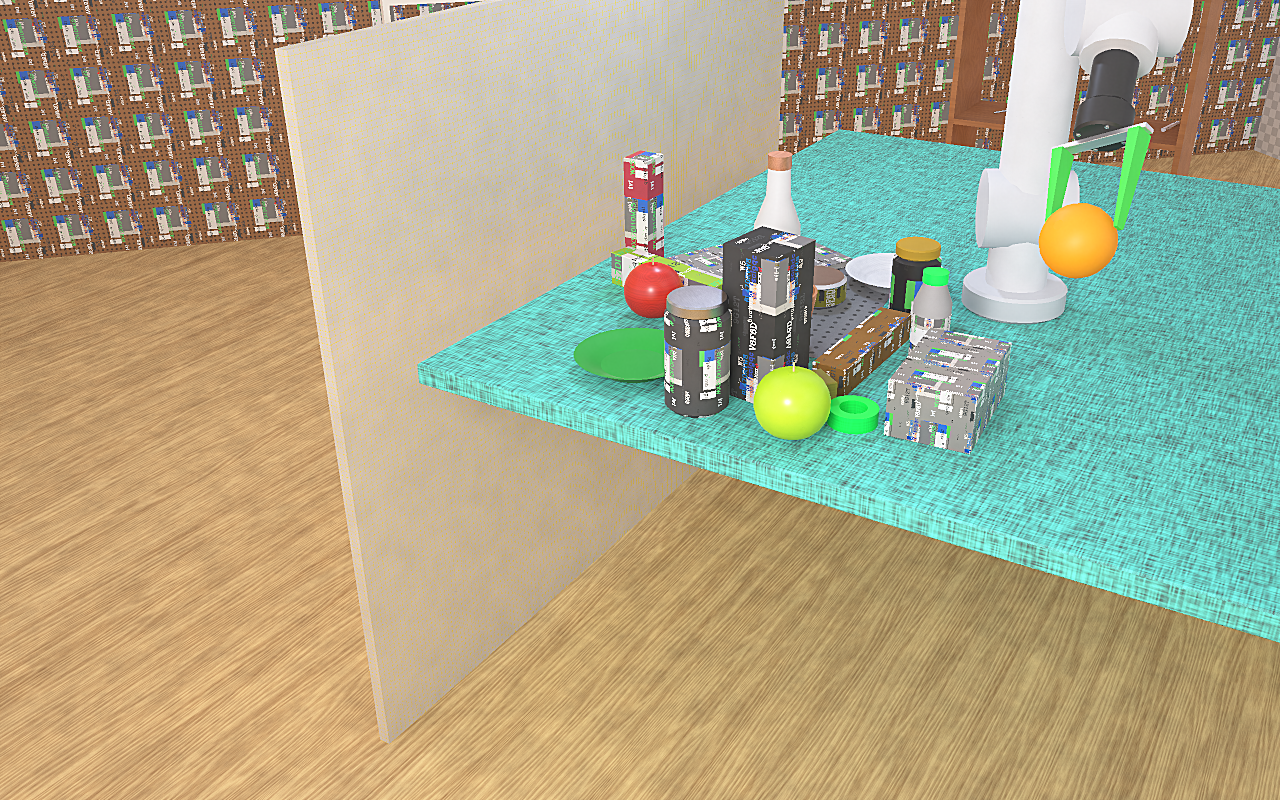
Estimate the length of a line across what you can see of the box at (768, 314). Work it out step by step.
True span ≈ 9.3 cm
Edge pixels: (731, 313), (810, 317)
Span in pixels = √((810 − 731)² + (317 − 313)²) = 79 px
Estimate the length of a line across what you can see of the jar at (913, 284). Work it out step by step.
True span ≈ 10.1 cm
Edge pixels: (910, 313), (920, 237)
Span in pixels = √((920 − 910)² + (313 − 237)²) = 77 px
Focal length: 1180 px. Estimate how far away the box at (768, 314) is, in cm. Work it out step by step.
Depth = focal length × true span / span in pixels = 1180 × 9.3 / 79 = 138.9 cm
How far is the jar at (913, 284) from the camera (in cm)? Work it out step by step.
Depth = focal length × true span / span in pixels = 1180 × 10.1 / 77 = 154.8 cm
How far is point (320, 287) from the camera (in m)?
1.51
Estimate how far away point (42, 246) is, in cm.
384.1
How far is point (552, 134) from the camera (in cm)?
185.7
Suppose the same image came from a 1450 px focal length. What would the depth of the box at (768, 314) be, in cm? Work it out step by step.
Depth = focal length × true span / span in pixels = 1450 × 9.3 / 79 = 170.7 cm
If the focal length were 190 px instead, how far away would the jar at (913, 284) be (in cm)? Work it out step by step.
Depth = focal length × true span / span in pixels = 190 × 10.1 / 77 = 24.9 cm
